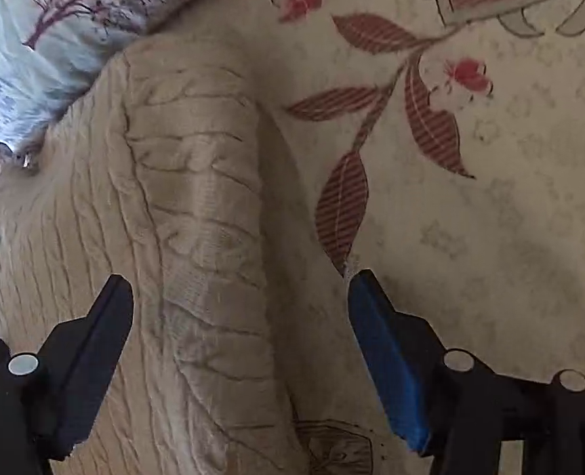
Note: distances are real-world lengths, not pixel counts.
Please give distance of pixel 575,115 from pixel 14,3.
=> Best guess: 7.9 inches.
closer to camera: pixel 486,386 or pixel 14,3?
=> pixel 486,386
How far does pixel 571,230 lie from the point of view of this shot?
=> It's about 3.7 inches away.
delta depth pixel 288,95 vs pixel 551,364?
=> Just about 1.9 inches.
